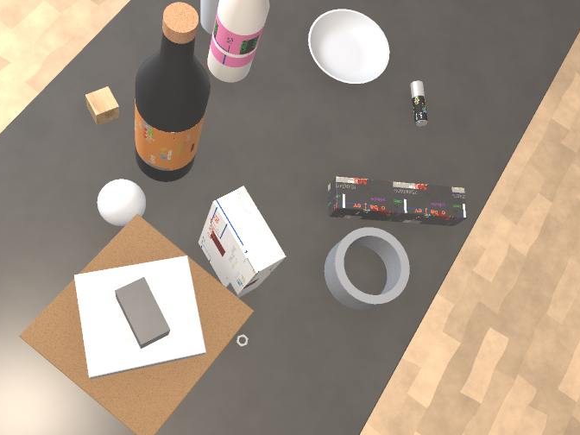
Input: Kindly provide the distance between the box at (396, 201) and the block at (142, 312).
Output: About 37.6cm.
Input: how far is the spot at (404, 105) from the ball at (121, 202) in real life
Output: About 43.8cm.
Input: how far away is the ball at (121, 202) from the camera in this shot
Output: About 72.4cm.
